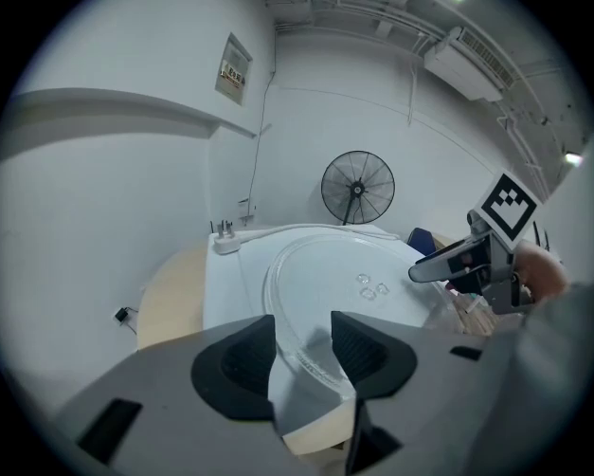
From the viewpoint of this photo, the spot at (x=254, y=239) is 23.2 centimeters away.
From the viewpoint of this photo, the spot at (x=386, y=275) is 16.1 centimeters away.
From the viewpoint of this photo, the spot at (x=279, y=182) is 174.3 centimeters away.
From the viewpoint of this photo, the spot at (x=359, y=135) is 139.4 centimeters away.
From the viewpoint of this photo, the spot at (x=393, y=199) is 163.8 centimeters away.
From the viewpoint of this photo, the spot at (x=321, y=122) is 139.9 centimeters away.
